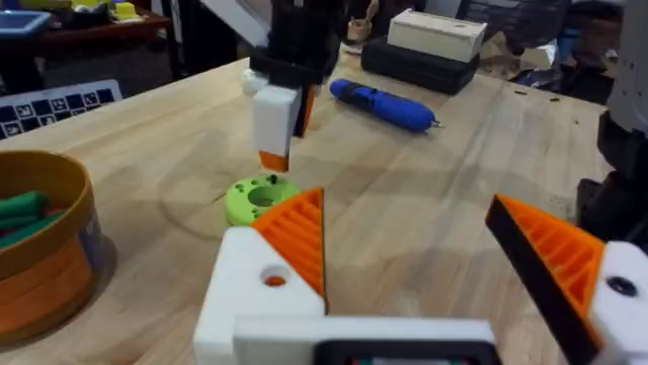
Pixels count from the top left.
Query: Estimate, in the real 3D scene, the distance from the surface at column 91, row 337 to the surface at column 535, row 342. Use cm.
Result: Roughly 37.2cm in a straight line.
Query: Who's farther from the camera here, the surface at column 535, row 342 or the surface at column 475, row 174?
Result: The surface at column 475, row 174.
Query: From the camera, how far is the surface at column 439, row 277? Use cm.
Result: Depth: 37.4cm.
Query: how far away is the surface at column 91, row 337 from the camera in this shot
Use cm.
Result: Roughly 29.3cm.
Query: closer to camera: the surface at column 129, row 56 or the surface at column 355, row 79?
Result: It looks like the surface at column 355, row 79 is nearer.
